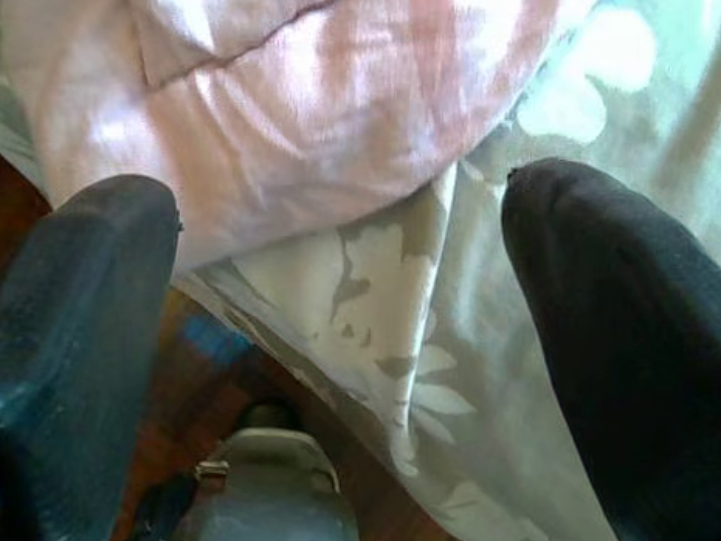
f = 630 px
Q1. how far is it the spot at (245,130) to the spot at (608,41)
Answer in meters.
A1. 0.096

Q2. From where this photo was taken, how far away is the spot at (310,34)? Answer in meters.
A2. 0.136

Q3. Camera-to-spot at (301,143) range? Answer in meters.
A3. 0.144

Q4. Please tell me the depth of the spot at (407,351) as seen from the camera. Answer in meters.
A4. 0.183

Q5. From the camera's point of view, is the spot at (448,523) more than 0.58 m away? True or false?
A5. false

